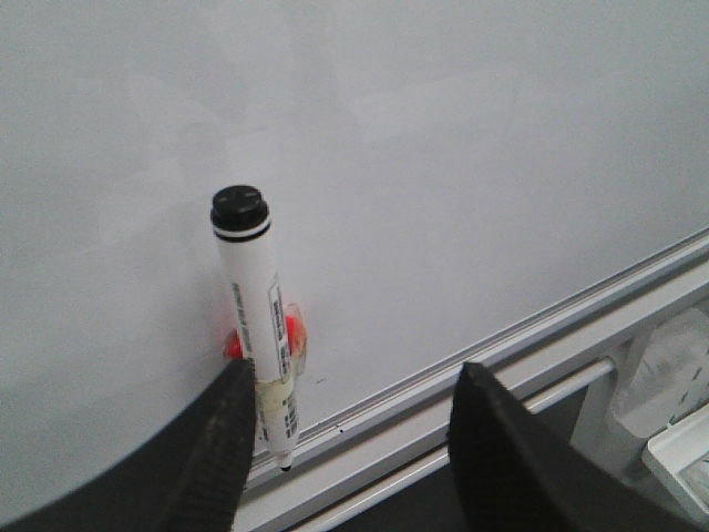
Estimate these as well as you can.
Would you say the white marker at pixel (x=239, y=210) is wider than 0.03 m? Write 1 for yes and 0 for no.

0

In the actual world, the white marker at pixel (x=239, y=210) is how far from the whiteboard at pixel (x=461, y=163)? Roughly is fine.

approx. 0.09 m

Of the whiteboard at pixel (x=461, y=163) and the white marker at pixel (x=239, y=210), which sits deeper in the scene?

the whiteboard

